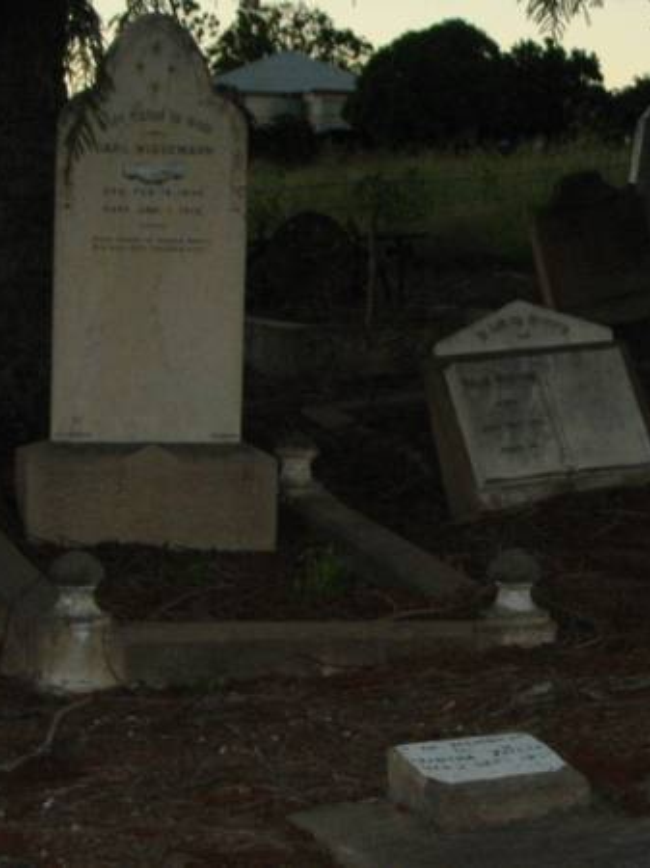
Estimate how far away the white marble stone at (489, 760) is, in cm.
468.8
